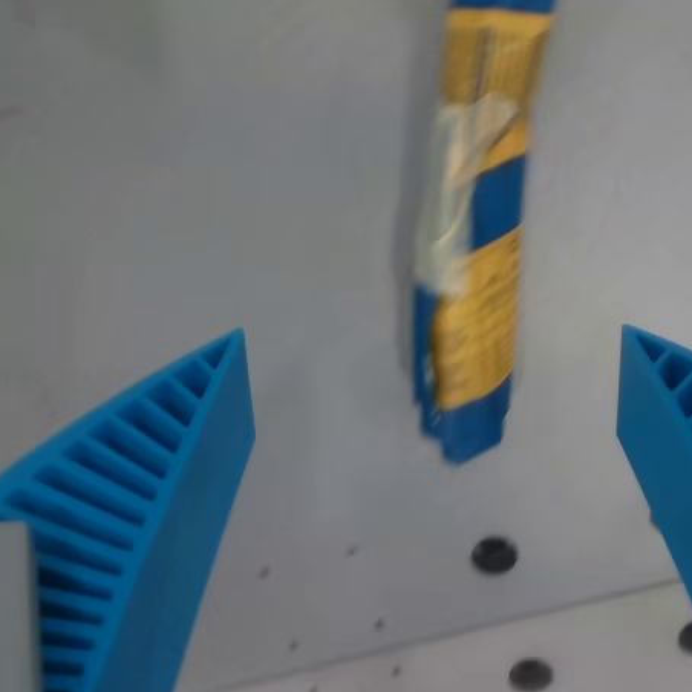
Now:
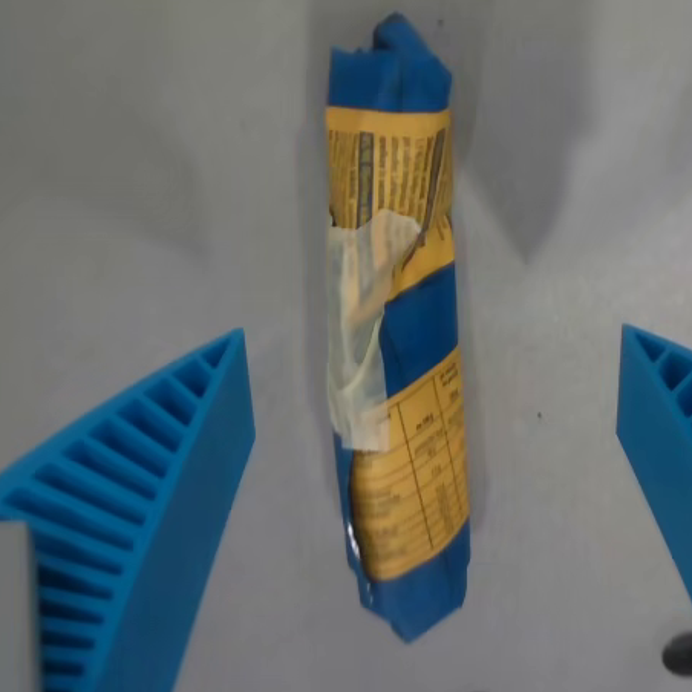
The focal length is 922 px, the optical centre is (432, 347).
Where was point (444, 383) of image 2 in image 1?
[510, 251]
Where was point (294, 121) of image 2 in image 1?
[410, 22]
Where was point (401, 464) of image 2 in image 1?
[473, 311]
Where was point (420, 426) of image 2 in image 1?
[489, 282]
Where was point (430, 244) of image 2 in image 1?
[514, 132]
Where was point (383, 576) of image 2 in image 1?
[446, 405]
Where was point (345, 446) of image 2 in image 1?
[430, 290]
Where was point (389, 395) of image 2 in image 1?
[471, 250]
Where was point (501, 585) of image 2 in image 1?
[524, 442]
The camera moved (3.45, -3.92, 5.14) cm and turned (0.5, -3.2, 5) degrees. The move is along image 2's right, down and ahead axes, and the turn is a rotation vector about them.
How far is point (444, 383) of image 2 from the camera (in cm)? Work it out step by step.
Same point in image 1: (510, 251)
Lens distortion: small
With the camera's turn undone = (510, 251) rotated by (-0.5, 3.2, -5) degrees = (554, 250)
Parallax in y = 250 − 383 = -133 px
Pixels from centre = 250 − 347 = -97 px
Depth = (focal length × move down − pixels from centre × move ahead) / parallax = (922 × (-3.92) − (-97) × 5.14) / (-133) = (-3614.24 − (-498.58)) / (-133) = -3115.66 / (-133) = 23.4 cm
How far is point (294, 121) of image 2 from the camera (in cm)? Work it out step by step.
Same point in image 1: (410, 22)
Lens distortion: small
With the camera's turn undone = (410, 22) rotated by (-0.5, 3.2, -5) degrees = (434, 32)
Parallax in x = 434 − 294 = 140 px
Pixels from centre = 434 − 432 = 2 px
Depth = (focal length × move right − pixels from centre × move ahead) / parallax = (922 × 3.45 − 2 × 5.14) / 140 = (3180.9 − 10.28) / 140 = 3170.62 / 140 = 22.6 cm
